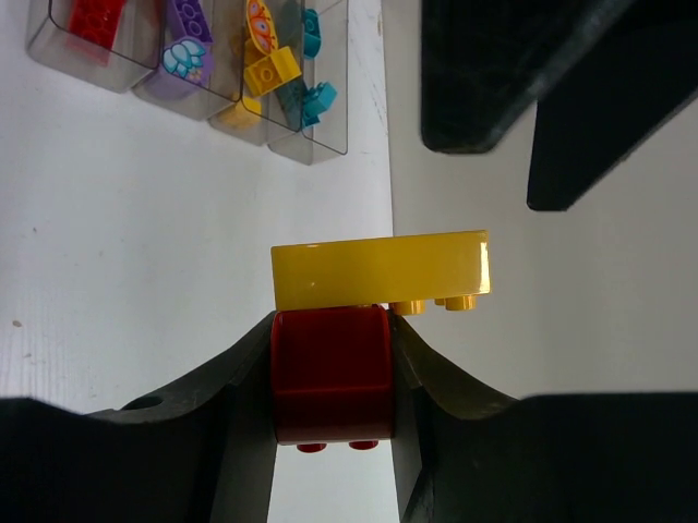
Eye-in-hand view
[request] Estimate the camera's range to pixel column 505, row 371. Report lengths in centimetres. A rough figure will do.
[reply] 57 centimetres
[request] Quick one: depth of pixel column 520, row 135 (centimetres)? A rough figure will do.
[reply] 58 centimetres
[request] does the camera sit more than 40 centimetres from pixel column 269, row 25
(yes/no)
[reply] yes
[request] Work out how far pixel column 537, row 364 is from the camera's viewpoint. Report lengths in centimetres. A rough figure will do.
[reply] 55 centimetres
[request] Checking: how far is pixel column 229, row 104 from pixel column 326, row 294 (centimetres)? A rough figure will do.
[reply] 34 centimetres
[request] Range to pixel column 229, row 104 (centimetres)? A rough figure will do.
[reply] 41 centimetres
